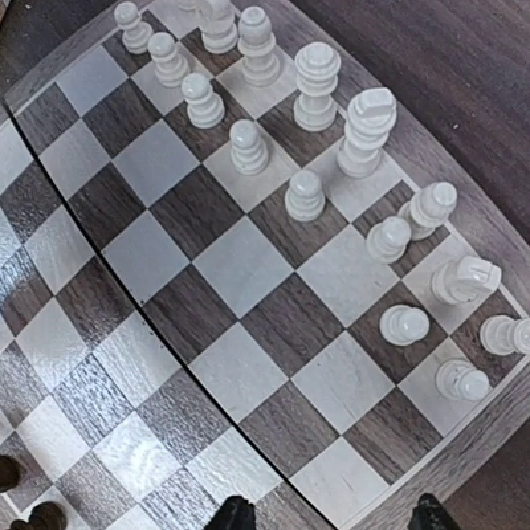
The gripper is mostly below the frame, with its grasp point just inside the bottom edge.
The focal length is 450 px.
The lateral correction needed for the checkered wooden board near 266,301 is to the left.
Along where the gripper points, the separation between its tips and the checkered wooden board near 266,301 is 94 mm.
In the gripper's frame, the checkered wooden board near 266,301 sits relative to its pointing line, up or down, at 7 mm up.
